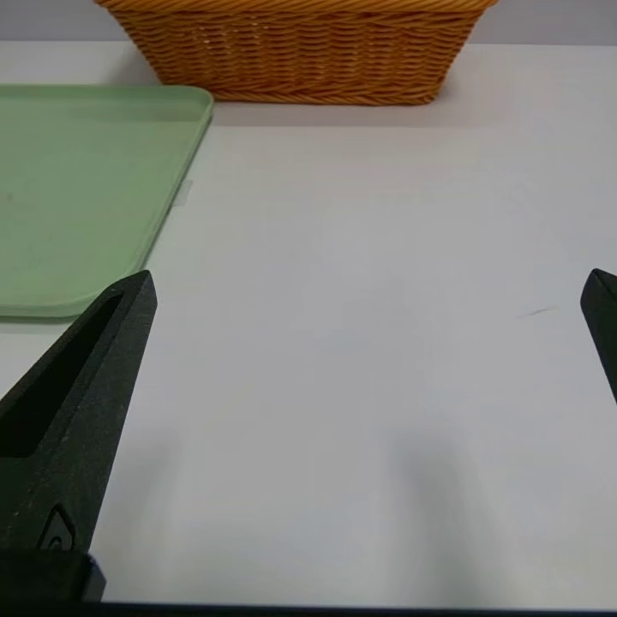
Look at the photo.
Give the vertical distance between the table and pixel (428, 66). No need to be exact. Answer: 3 cm
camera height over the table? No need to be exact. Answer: 18 cm
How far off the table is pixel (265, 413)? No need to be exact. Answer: 0 cm
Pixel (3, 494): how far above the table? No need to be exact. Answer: 12 cm
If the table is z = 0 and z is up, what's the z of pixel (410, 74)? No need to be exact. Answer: 2 cm
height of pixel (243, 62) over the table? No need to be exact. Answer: 3 cm
